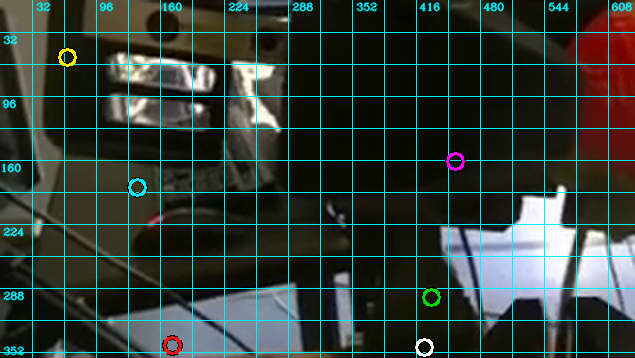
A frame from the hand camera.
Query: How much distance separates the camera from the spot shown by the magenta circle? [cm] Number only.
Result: 12.3
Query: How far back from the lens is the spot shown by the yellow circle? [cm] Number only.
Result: 16.9
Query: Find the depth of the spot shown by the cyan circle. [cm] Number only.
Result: 115.0
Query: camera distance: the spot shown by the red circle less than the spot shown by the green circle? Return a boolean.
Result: False
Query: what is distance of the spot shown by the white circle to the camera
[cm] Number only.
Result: 61.9
